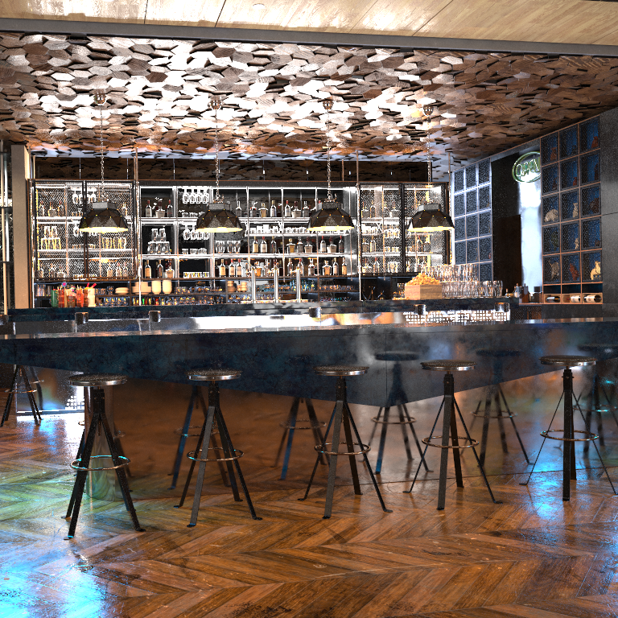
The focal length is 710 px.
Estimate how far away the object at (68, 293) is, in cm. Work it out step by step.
Edges: (66, 283), (66, 307)
Actual span ≈ 28.1 cm
Span in pixels = 307 − 283 = 24 px
Depth = focal length × actual span / span in pixels = 710 × 28.1 / 24 = 831.3 cm
